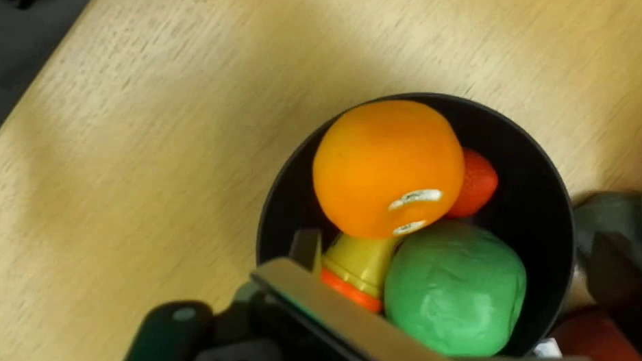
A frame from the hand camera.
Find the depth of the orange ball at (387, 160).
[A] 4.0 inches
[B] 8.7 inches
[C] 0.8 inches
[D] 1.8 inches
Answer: [B]
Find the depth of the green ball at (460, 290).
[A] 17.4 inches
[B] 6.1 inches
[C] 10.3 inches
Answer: [C]
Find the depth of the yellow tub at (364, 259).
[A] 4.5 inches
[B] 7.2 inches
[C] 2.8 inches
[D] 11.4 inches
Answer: [D]
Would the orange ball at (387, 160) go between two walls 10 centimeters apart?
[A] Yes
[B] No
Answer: [A]
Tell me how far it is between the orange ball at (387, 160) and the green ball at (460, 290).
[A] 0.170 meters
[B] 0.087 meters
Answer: [B]
